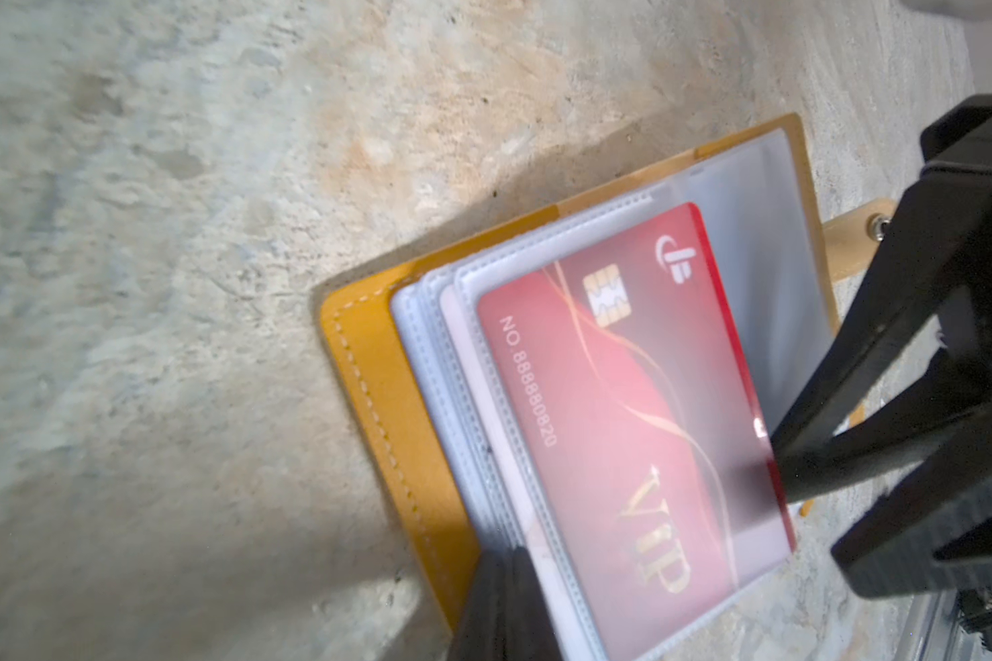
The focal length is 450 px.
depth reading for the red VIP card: 3.7 in.
